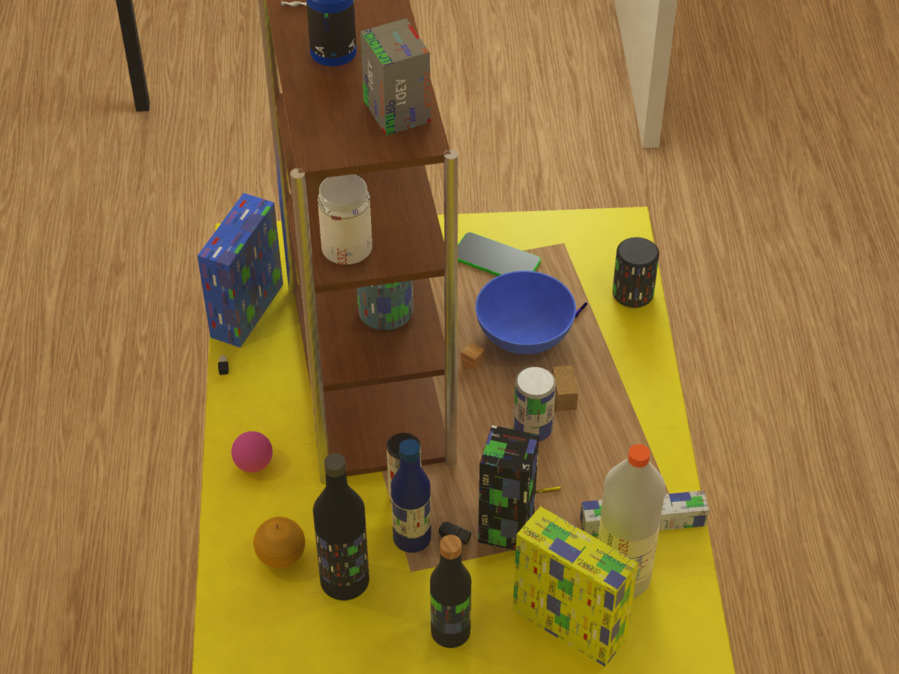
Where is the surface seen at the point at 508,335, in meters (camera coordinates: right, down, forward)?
(0.102, -0.003, 2.954)

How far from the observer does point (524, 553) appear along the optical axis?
245.9cm

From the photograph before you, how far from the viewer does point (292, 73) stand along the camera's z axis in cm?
238.1

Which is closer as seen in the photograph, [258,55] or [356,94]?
[356,94]

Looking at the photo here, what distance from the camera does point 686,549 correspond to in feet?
8.744

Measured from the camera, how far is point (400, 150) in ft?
7.463

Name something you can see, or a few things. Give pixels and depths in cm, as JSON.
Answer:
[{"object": "can", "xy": [534, 401], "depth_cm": 272.0}, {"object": "bottle", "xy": [341, 535], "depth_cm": 247.3}]

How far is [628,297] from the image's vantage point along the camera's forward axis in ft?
9.781

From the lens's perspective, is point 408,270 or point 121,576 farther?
point 121,576

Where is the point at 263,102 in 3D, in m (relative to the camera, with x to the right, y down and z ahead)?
(-0.468, -0.588, 4.279)

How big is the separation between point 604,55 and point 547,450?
1864 mm

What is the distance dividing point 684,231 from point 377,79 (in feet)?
6.064

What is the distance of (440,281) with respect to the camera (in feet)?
9.985

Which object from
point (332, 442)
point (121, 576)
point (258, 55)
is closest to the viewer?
point (332, 442)

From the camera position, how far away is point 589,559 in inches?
94.86

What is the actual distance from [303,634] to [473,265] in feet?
2.646

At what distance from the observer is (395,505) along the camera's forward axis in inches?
101.73

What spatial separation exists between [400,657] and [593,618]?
0.989 ft
